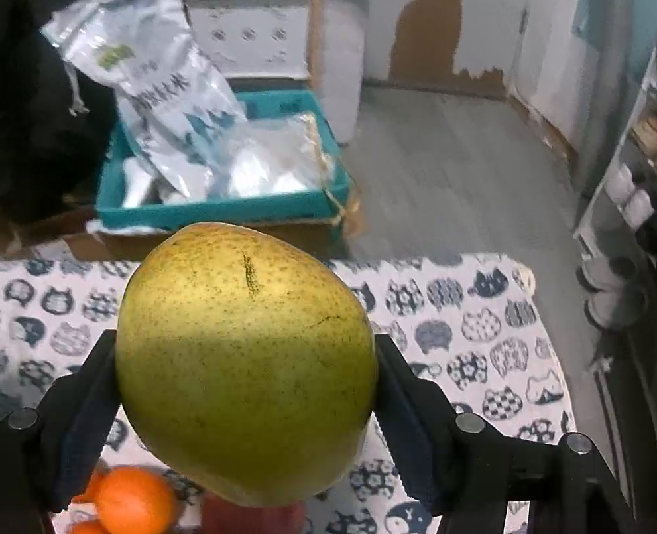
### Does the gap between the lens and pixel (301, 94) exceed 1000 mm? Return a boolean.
false

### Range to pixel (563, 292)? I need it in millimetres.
That's 983 mm.

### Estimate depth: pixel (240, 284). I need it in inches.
Approximately 3.4 in.

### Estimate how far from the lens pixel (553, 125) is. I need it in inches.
Around 58.4 in.

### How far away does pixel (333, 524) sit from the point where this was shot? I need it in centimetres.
It's about 28.5 cm away.

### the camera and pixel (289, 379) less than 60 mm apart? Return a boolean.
false

